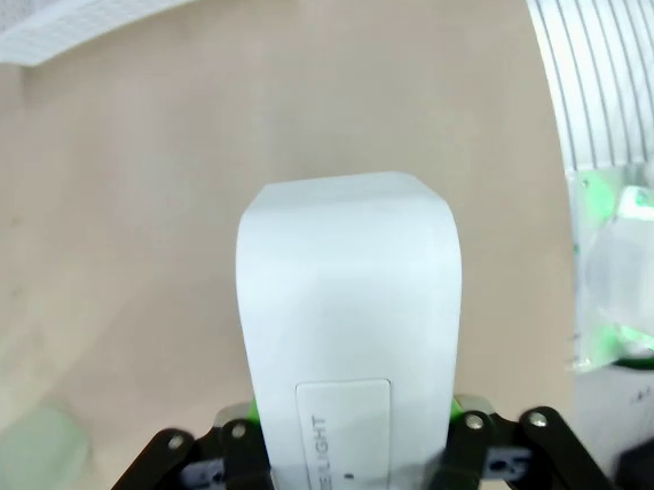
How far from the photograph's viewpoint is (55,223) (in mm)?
263

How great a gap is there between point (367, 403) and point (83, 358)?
0.281 metres

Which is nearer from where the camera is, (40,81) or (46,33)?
(46,33)

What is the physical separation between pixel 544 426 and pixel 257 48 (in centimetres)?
25.7

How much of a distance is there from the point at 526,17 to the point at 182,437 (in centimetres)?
31.9

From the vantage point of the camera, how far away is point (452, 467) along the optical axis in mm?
86

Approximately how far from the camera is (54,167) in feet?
0.841

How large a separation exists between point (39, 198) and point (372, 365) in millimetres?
290

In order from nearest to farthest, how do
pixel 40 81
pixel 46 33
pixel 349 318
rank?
pixel 349 318 < pixel 46 33 < pixel 40 81

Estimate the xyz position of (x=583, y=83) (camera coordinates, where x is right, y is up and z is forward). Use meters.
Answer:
(0.280, 0.177, 0.368)

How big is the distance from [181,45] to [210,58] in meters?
0.024

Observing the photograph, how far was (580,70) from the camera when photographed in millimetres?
366

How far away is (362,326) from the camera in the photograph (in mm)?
86

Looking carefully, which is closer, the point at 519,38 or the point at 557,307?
the point at 519,38

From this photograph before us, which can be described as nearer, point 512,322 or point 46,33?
point 46,33

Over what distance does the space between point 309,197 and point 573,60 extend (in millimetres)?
426

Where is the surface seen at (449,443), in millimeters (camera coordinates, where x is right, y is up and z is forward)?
(32, -52, 97)

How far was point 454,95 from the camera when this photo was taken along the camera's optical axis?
0.255 meters

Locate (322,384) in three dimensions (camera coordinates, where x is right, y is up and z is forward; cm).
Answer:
(-0.1, -3.2, 9.1)

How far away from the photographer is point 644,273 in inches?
12.31

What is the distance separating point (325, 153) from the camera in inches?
10.26

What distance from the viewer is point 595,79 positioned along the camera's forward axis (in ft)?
1.204

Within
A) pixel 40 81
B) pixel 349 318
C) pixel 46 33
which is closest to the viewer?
pixel 349 318
